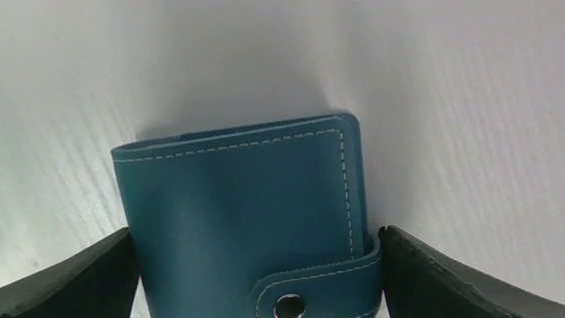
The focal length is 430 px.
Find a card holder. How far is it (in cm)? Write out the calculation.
Pixel: (256, 248)
Edges: (147, 298), (379, 263)
Size in pixels = √((379 − 147)² + (298 − 263)²) = 235 px
Real size ≈ 7.3 cm
Depth = focal length × real size / size in pixels = 430 × 7.3 / 235 = 13.4 cm
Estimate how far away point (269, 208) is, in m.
0.12
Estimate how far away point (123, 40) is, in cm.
13.7
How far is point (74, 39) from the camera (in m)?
0.14
